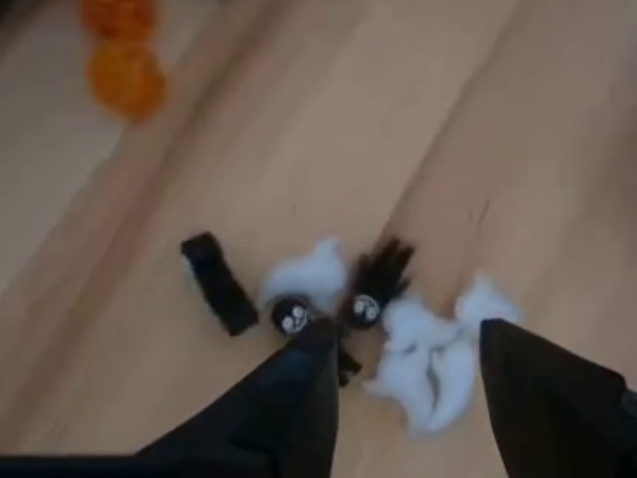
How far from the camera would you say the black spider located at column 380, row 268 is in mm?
approx. 191 mm

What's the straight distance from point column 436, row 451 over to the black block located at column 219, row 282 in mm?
approx. 98 mm

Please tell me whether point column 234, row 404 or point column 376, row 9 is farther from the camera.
point column 376, row 9

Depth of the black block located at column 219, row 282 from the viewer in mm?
approx. 180 mm

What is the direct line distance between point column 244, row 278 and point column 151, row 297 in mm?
approx. 30 mm

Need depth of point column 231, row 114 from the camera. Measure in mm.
approx. 195 mm

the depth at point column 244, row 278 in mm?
approx. 189 mm

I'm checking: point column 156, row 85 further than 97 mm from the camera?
yep

